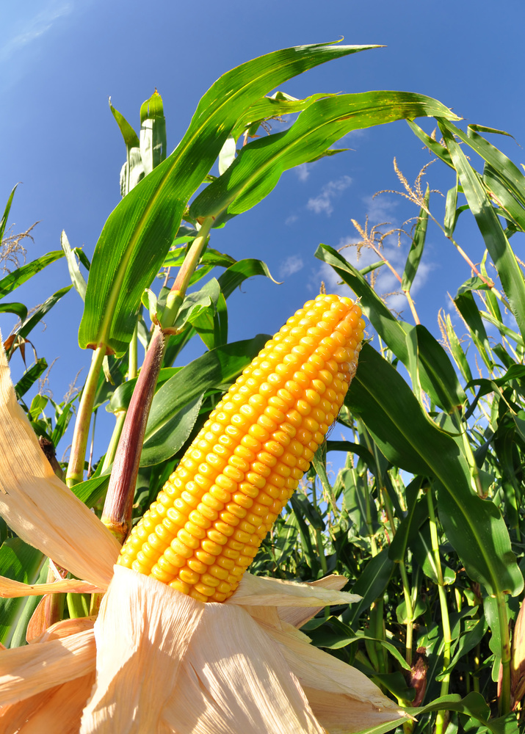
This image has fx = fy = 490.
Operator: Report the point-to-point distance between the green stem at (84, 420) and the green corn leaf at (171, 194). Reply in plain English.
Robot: The Euclidean distance from the green stem at (84, 420) to the green corn leaf at (171, 194) measures 23.2 cm.
